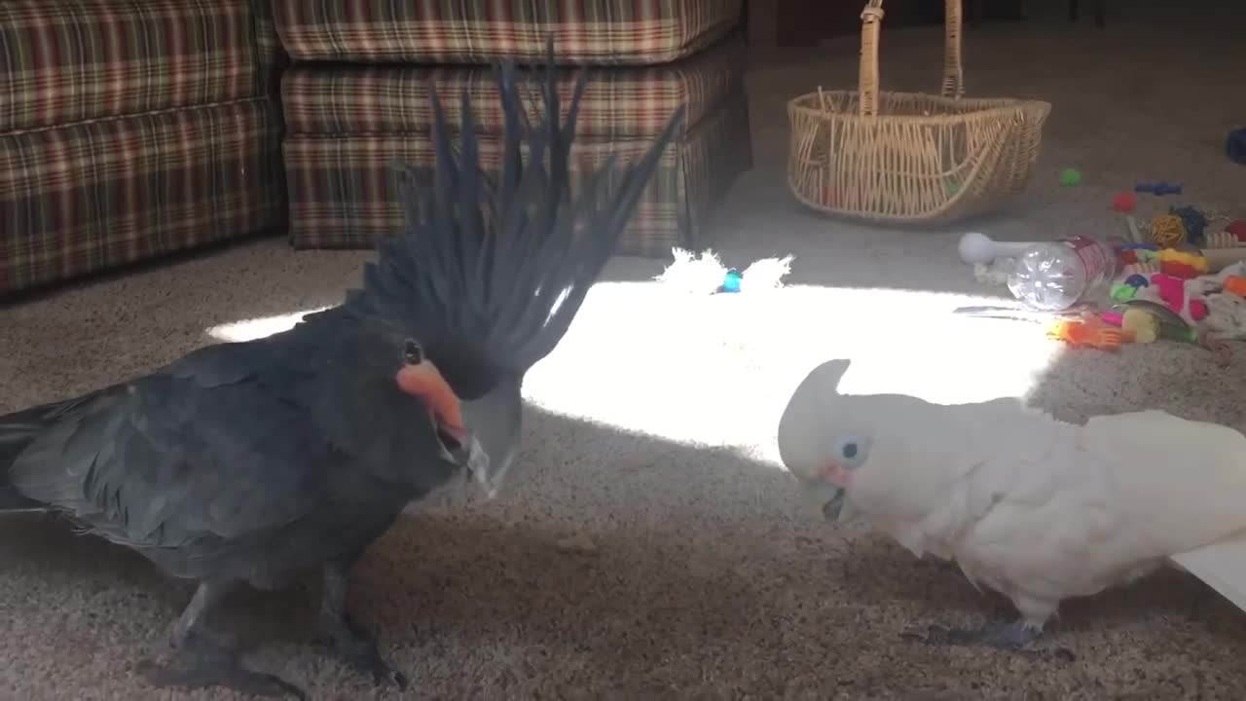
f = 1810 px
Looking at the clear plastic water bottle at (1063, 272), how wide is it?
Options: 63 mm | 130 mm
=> 63 mm
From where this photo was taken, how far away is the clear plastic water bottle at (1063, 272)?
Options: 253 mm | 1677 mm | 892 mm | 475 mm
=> 1677 mm
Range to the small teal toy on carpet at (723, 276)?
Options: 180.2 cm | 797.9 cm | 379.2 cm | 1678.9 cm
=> 180.2 cm
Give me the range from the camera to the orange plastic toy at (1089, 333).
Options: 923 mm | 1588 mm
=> 1588 mm
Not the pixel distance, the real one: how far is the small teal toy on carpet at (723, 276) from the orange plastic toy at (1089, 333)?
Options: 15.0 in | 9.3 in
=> 15.0 in
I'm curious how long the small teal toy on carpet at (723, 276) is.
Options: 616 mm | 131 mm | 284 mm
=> 131 mm
